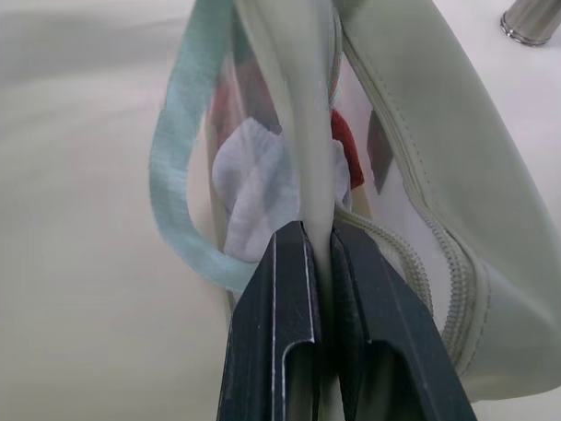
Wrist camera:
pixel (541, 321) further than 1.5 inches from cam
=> Yes.
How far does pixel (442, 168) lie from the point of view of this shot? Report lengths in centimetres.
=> 10.7 centimetres.
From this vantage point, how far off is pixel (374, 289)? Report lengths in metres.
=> 0.064 metres.
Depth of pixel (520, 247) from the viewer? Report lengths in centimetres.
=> 9.5 centimetres.
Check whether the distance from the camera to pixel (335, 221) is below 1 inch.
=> No.
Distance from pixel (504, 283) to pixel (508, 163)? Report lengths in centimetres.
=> 3.8 centimetres.
